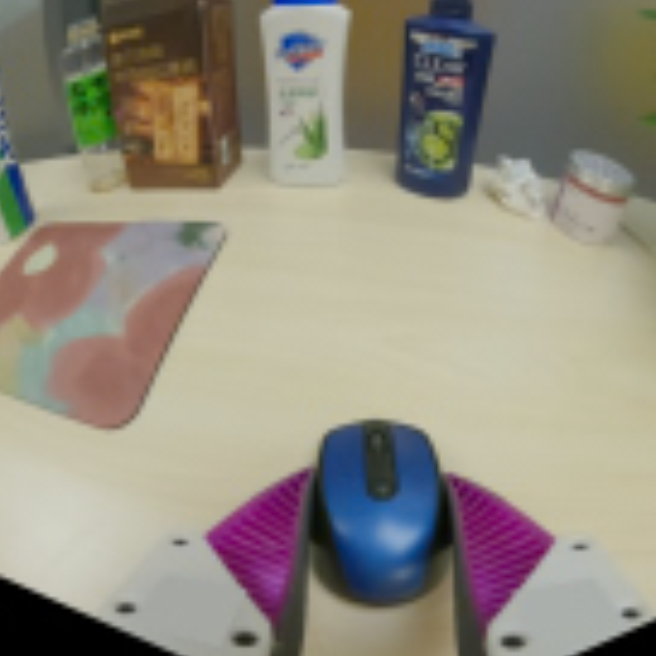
Question: What's the distance between point <340, 610> and point <243, 349> (mm)?
Answer: 164 millimetres

Question: Report the depth value at point <277, 369>. Report lengths in mm.
Answer: 253 millimetres

Question: How much further away from here is point <340, 610> than point <214, 581> (mm)?
Answer: 74 millimetres

Question: Would you say point <287, 12> sits under 100 millimetres away from the camera? Reply YES or NO.
Answer: NO

